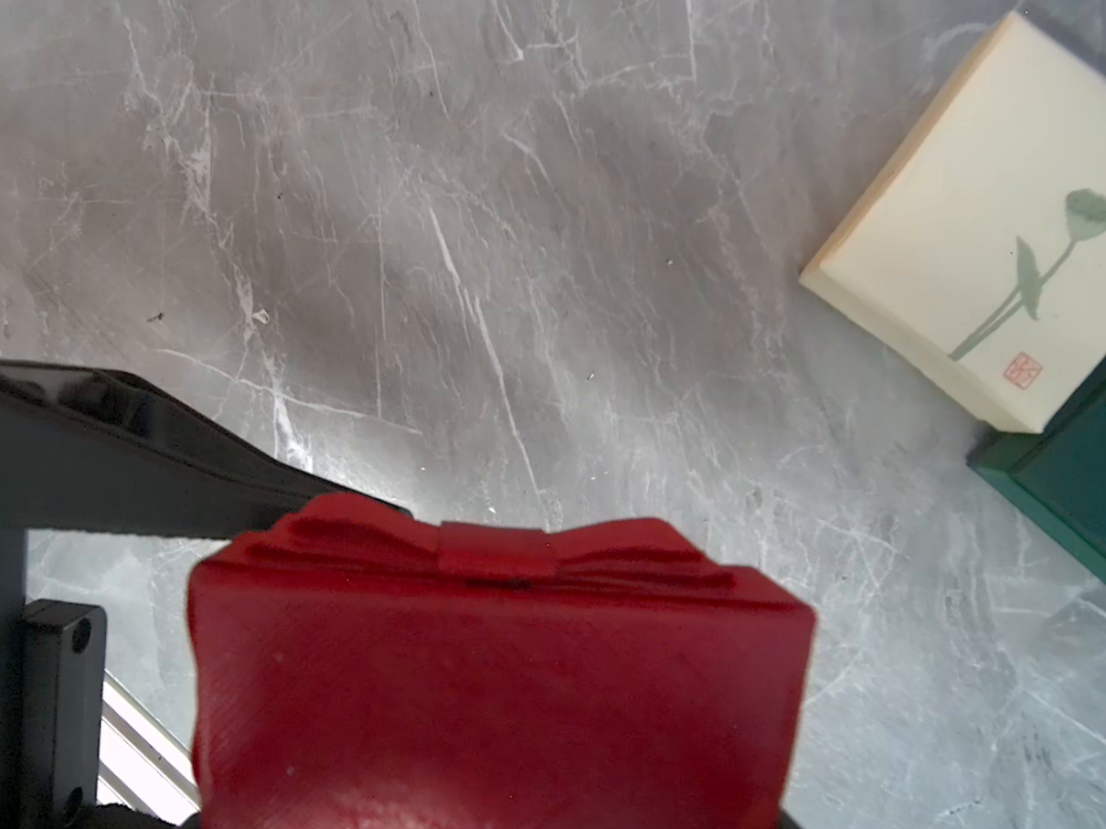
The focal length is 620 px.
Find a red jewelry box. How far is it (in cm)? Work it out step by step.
Location: (499, 713)
Opposite edges: (197, 774), (786, 774)
Apparent size = 786 - 197 = 589 px
Real size ≈ 8.0 cm
Depth = focal length × real size / apparent size = 620 × 8.0 / 589 = 8.4 cm
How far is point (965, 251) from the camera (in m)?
0.199
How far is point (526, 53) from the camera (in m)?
0.251
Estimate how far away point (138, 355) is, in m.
0.301
